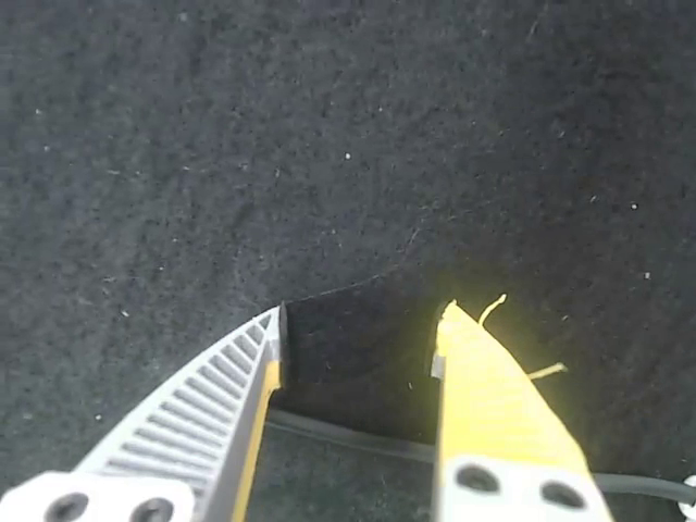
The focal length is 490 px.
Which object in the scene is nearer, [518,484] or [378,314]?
[518,484]

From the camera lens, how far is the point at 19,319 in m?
0.12

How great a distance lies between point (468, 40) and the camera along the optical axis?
0.11m

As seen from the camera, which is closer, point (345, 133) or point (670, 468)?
point (345, 133)

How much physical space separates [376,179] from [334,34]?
0.03m

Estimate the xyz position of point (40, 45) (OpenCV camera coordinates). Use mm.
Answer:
(-64, -45, 107)

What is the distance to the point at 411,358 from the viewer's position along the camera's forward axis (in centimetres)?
12.4

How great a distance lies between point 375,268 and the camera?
119mm

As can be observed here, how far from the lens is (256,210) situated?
0.378 feet

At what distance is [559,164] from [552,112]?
1.2 cm

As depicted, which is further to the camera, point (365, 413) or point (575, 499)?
point (365, 413)

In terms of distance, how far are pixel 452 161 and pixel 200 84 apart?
0.06m

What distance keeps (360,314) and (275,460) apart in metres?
0.04

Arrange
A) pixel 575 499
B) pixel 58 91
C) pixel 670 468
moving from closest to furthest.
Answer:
pixel 575 499 → pixel 58 91 → pixel 670 468

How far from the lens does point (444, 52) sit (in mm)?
113

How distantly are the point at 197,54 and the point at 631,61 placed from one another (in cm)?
10.1

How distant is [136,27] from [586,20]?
102 millimetres

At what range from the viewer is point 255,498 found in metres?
0.13

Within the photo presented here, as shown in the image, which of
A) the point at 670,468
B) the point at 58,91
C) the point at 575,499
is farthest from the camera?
the point at 670,468

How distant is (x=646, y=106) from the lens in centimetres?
11.9

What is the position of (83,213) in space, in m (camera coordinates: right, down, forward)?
(-0.057, -0.009, 0.113)

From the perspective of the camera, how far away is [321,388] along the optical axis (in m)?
0.12

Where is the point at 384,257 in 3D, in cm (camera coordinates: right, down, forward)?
(1.2, 0.1, 11.9)
